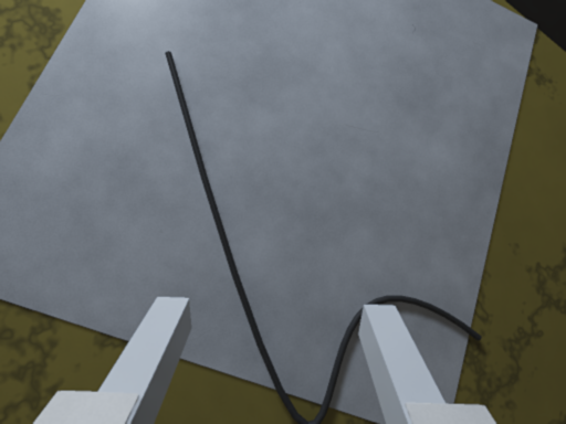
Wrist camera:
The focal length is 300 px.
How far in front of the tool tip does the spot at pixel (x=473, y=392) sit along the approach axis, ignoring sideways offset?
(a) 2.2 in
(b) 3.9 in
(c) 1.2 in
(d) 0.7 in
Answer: c
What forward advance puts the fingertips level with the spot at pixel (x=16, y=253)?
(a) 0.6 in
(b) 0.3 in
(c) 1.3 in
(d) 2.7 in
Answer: c
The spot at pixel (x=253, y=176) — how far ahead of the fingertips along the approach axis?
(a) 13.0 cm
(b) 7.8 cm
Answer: b
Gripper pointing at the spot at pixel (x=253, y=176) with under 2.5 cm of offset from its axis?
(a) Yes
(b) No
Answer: b
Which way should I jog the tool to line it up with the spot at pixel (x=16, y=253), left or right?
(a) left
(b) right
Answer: a
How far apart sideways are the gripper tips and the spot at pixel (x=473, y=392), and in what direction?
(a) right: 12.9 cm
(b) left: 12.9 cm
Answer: a
